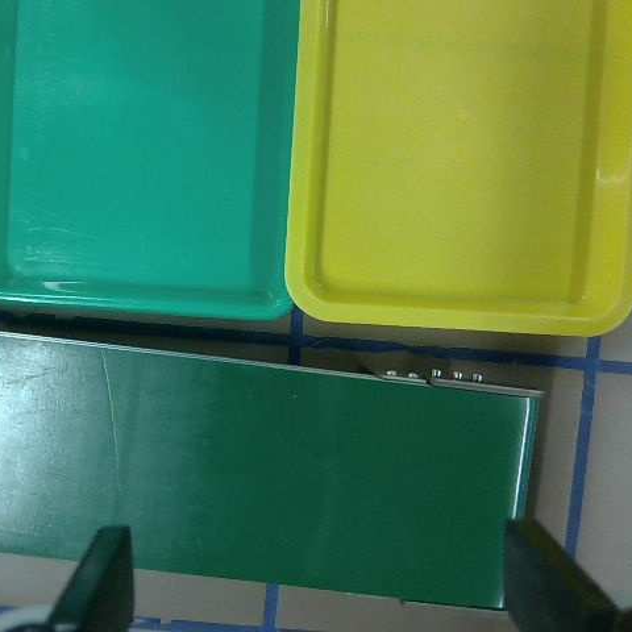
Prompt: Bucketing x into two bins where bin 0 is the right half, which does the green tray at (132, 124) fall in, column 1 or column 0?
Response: column 1

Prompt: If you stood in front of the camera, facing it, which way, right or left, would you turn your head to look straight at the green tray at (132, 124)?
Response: right

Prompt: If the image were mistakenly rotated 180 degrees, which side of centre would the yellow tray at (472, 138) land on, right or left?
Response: left

